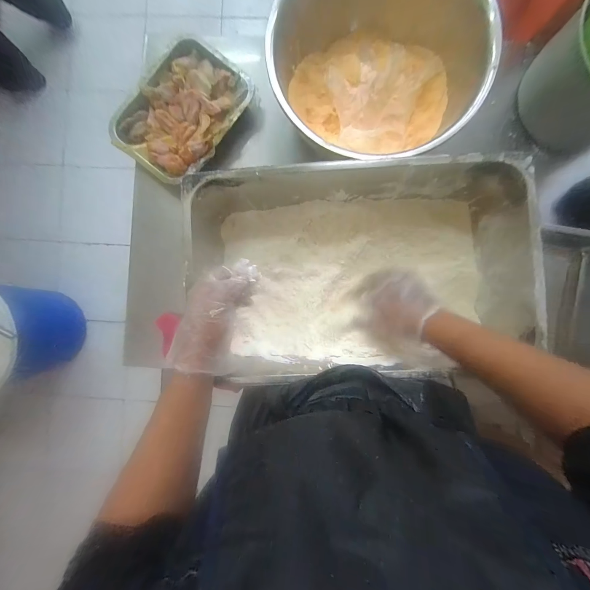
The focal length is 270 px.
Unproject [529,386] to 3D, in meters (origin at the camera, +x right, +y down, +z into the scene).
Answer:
(0.266, 0.104, 0.302)

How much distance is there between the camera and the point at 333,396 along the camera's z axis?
338 mm

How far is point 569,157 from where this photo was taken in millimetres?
528

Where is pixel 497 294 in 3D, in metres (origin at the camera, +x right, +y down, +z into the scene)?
(0.351, -0.001, 0.462)

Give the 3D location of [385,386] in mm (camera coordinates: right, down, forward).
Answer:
(114, 116, 338)

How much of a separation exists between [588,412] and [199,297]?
1.403 ft

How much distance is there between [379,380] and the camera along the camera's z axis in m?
0.341

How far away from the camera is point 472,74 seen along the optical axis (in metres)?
0.496

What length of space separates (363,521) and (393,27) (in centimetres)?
76.7

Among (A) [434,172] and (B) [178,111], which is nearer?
(A) [434,172]

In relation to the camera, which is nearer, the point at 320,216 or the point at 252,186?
the point at 252,186

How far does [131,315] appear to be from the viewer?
57.3cm

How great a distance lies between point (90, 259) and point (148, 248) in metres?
1.186

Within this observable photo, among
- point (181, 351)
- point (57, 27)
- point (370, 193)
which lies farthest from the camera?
point (57, 27)

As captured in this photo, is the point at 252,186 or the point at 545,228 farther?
the point at 545,228

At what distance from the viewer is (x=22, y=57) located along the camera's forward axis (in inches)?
52.98

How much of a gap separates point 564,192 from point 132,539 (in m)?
0.876

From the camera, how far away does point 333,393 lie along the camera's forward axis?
13.50 inches

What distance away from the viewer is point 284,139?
578 mm

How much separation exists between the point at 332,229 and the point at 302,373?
0.294 m

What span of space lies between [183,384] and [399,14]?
2.447ft

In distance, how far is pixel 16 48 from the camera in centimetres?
132.2

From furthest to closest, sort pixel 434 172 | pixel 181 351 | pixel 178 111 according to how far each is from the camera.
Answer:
pixel 178 111 > pixel 434 172 > pixel 181 351
